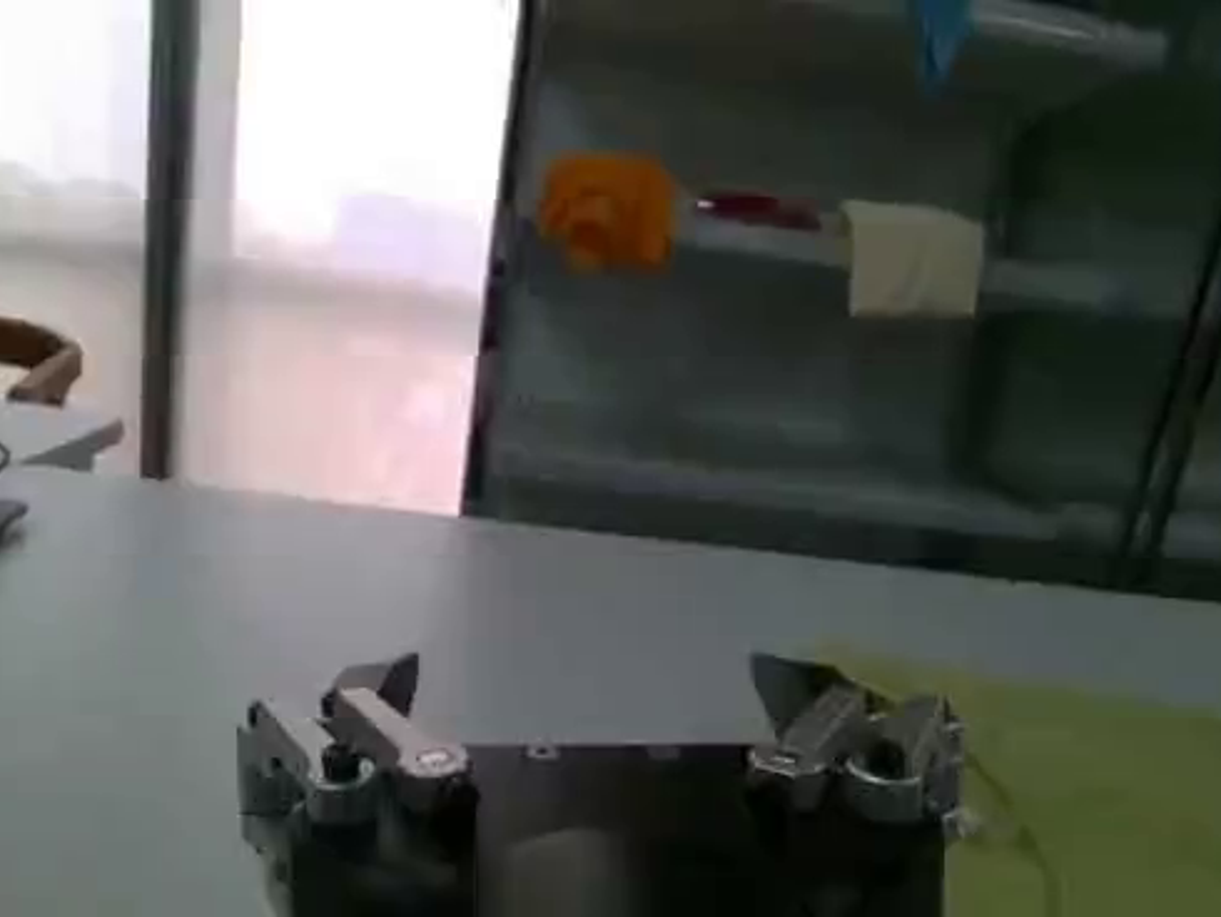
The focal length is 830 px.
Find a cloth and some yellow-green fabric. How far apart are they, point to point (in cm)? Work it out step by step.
Cloth: at (915, 242), depth ≈ 115.7 cm
Yellow-green fabric: at (1164, 813), depth ≈ 36.7 cm
Difference across the image ≈ 53.7 cm
Depth difference = 115.7 - 36.7 = 79.0 cm
Distance = √(difference across the image² + depth difference²) = √(53.7² + 79.0²) = 95.5 cm
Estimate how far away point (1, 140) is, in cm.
163.9
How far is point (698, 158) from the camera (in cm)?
148.8
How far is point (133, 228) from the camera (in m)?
1.686
